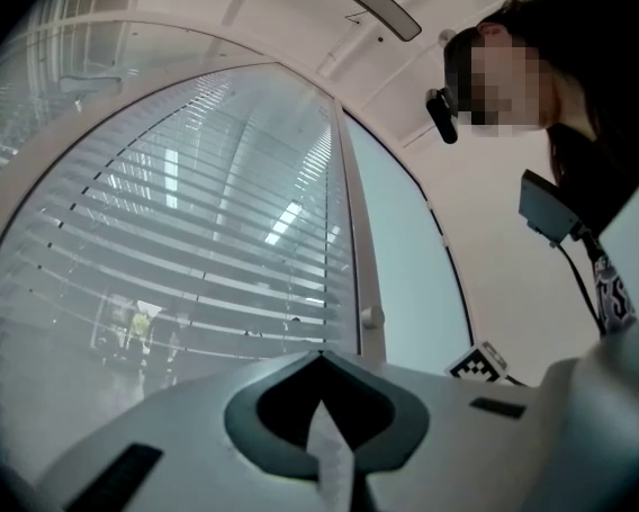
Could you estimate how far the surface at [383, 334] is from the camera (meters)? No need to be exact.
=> 0.20 m
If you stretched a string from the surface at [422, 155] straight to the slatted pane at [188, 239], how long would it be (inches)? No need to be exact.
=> 97 in
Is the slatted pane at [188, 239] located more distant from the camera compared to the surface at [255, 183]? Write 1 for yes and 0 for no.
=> 0
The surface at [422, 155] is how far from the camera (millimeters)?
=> 1748 mm
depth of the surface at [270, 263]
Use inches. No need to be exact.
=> 7 in
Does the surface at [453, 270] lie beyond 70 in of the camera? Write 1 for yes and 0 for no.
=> 0
